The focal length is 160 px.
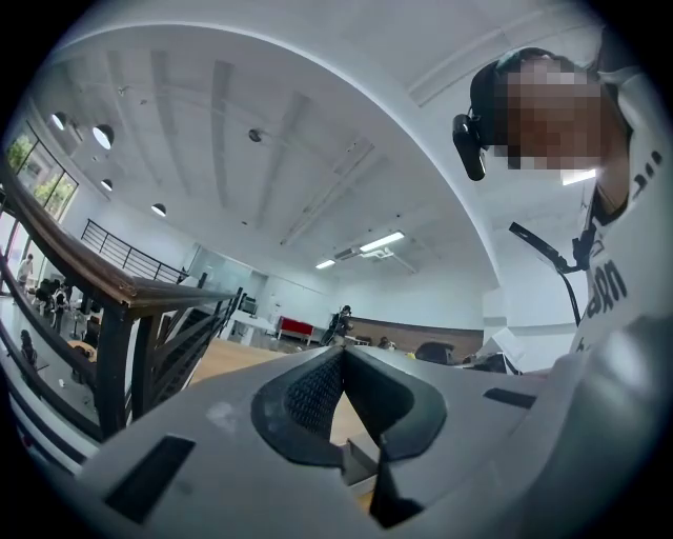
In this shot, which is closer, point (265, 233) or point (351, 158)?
point (351, 158)

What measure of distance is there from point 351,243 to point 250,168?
3393mm

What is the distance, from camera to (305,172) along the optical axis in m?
2.88

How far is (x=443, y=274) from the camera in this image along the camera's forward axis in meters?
3.41

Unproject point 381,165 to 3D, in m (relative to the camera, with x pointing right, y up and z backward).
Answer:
(0.667, 1.677, -2.320)

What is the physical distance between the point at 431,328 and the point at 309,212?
400.6 cm

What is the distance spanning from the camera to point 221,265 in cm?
582.9

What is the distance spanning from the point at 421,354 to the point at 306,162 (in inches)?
130.79

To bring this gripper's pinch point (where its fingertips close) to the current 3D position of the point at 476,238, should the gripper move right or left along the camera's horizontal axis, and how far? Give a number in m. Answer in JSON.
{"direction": "right", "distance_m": 1.422}

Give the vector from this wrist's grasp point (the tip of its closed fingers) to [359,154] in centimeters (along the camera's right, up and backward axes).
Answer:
(28.3, 183.8, -207.8)

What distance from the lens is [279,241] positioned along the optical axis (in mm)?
6208

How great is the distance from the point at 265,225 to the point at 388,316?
5118mm

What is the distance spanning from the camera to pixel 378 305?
476.1cm

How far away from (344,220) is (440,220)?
222.3 centimetres

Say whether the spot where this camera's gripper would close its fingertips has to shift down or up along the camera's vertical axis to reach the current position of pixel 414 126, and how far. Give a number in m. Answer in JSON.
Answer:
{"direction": "up", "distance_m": 1.133}

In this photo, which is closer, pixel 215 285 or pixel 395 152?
pixel 395 152

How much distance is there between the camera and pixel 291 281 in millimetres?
6126

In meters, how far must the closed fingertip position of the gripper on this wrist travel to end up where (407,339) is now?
4.19

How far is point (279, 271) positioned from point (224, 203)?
3209 millimetres

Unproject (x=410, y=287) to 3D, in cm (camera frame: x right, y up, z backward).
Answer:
(187.9, -54.6, -405.2)

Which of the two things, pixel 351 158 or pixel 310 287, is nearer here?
pixel 351 158

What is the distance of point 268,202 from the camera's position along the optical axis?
13.430 ft

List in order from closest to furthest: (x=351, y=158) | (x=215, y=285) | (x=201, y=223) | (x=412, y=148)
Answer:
(x=412, y=148), (x=351, y=158), (x=201, y=223), (x=215, y=285)

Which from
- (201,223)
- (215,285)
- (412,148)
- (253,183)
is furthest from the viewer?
(215,285)

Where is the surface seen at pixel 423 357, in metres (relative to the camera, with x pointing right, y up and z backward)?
(0.566, -0.616, -0.935)

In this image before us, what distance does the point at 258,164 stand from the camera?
114.34 inches

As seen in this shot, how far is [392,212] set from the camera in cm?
320.8
